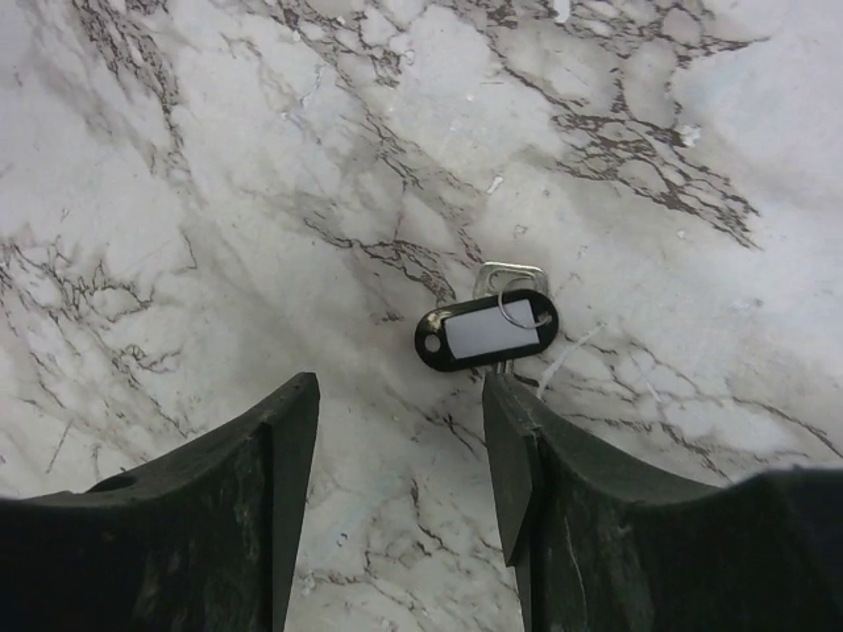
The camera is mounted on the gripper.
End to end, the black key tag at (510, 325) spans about 49 millimeters.
